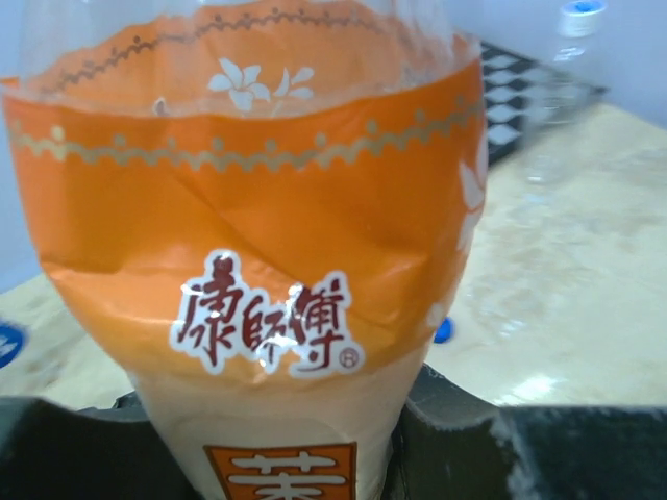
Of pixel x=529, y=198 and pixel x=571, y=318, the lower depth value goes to pixel x=571, y=318.
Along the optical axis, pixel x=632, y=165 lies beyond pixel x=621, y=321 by 119 mm.
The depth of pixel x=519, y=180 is 550 mm.
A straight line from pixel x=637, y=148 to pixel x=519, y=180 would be 163 mm long.
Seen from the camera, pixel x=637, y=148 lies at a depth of 541 mm.
